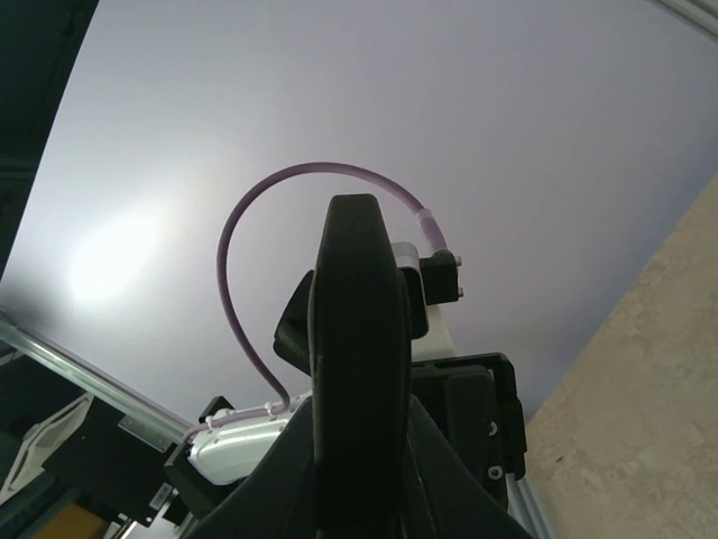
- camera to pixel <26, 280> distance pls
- Maybe 78.3 centimetres.
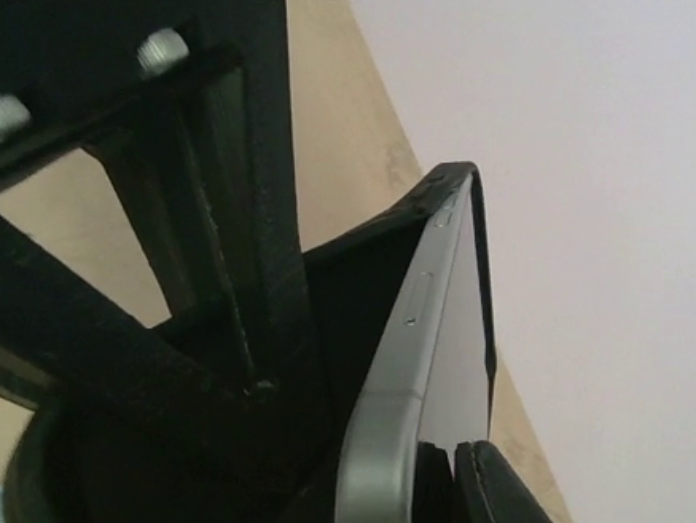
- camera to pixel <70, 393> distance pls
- Maybe 7.3 centimetres.
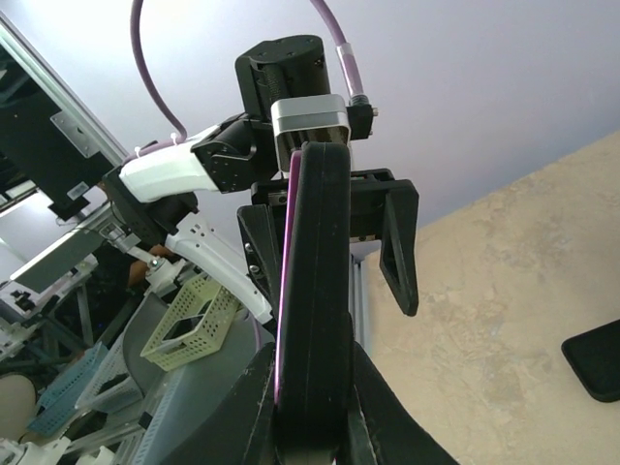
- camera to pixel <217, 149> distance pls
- Maybe 35.5 centimetres.
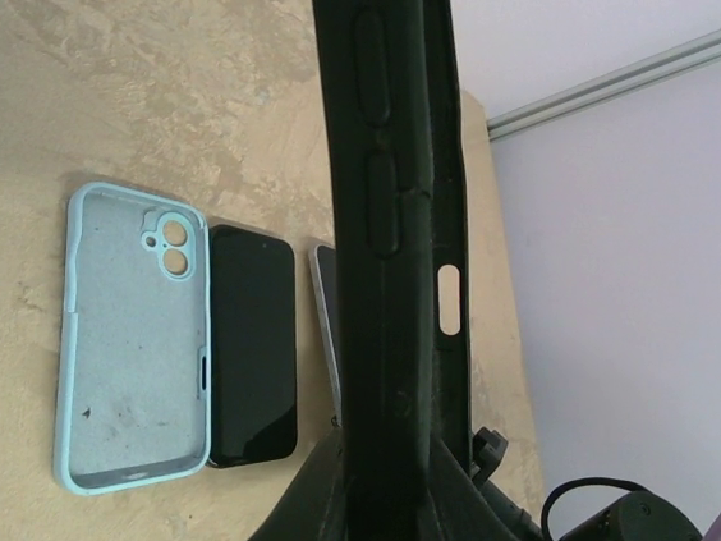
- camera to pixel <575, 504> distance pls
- Maybe 72.0 centimetres.
